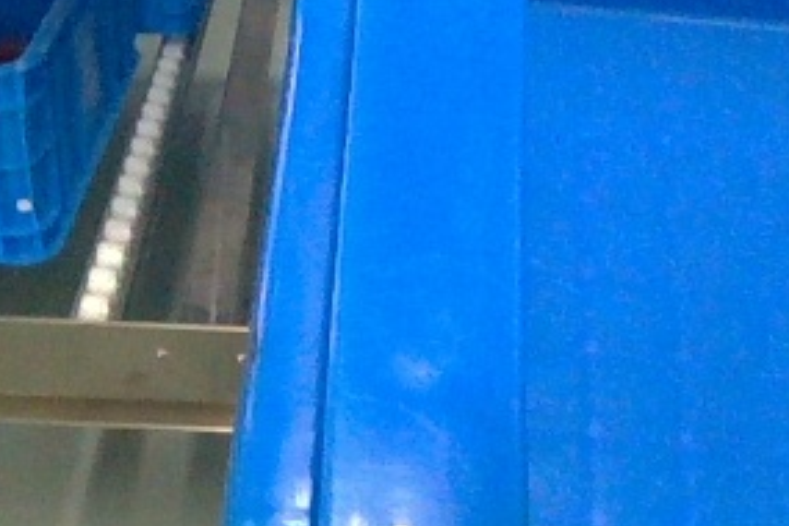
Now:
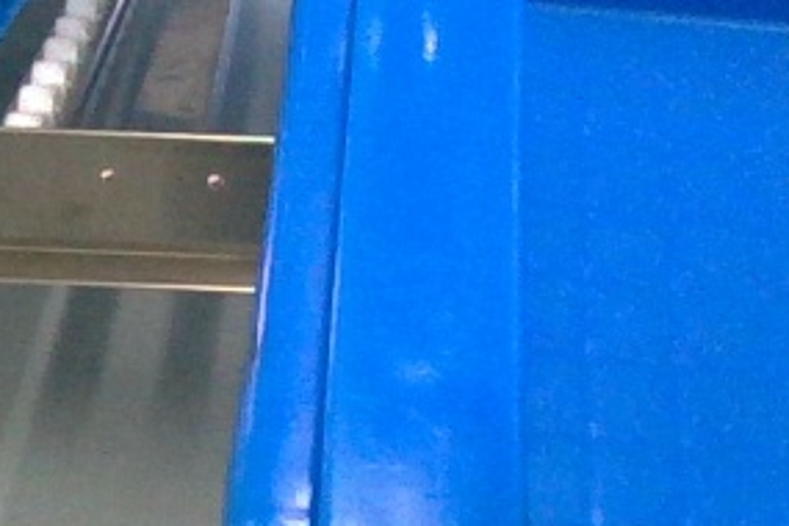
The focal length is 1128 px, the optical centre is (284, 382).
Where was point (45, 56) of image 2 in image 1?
[106, 237]
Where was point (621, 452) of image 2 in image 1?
moved
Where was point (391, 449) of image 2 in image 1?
moved
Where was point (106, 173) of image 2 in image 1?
[161, 352]
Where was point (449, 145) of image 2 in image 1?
moved
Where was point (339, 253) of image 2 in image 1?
moved
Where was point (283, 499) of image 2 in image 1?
on the gripper
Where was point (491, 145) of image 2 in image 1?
moved
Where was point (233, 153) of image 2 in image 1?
hidden
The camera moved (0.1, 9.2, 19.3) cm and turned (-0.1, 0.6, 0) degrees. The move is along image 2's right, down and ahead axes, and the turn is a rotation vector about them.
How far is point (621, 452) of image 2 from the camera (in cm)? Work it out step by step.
Match in image 1: it moved, so can't triangulate
Estimated depth ≈ 25.7 cm
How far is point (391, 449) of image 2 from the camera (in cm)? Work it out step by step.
Match in image 1: it moved, so can't triangulate
Estimated depth ≈ 8.0 cm
